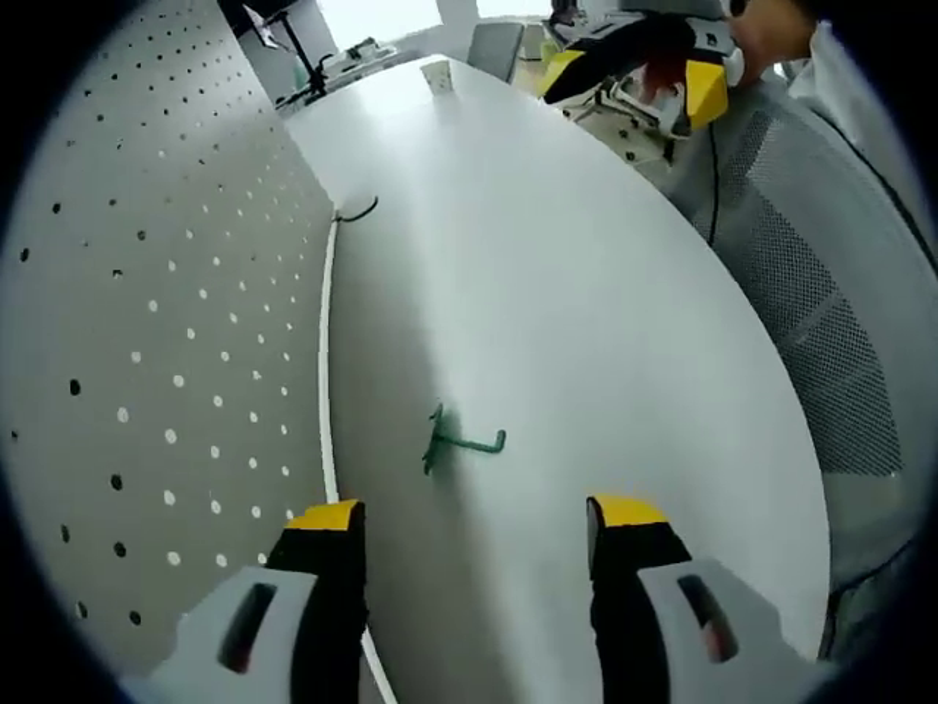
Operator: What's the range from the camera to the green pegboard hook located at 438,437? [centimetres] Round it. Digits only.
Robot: 19
